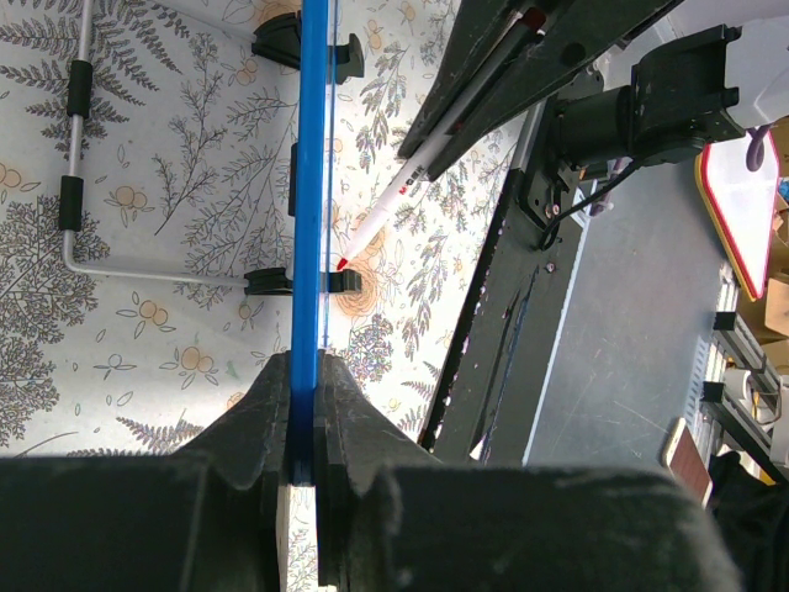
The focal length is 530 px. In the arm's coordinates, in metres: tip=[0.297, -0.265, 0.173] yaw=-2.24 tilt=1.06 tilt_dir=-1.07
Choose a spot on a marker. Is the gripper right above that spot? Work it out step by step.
Marker: pixel (524, 30)
Going straight down, the gripper lands at: (137, 351)
Offset right in the picture ≈ 0.083 m
Offset up in the picture ≈ 0.121 m
Picture right, in the arm's axes = (cos(yaw), sin(yaw)) = (cos(-2.24), sin(-2.24)) = (-0.620, -0.784)
Picture up, in the arm's axes = (-sin(yaw), cos(yaw)) = (0.784, -0.620)
Move = offset right · picture right + offset up · picture up = 0.083 · (-0.620, -0.784) + 0.121 · (0.784, -0.620) = (0.043, -0.140) m
New position = tip + move = (0.297, -0.265) + (0.043, -0.140) = (0.340, -0.405) m
Distance to move = √(0.043² + (-0.140)²) = 0.146 m
Lined up (within 0.02 m)? 0.146 ≥ 0.02, so no
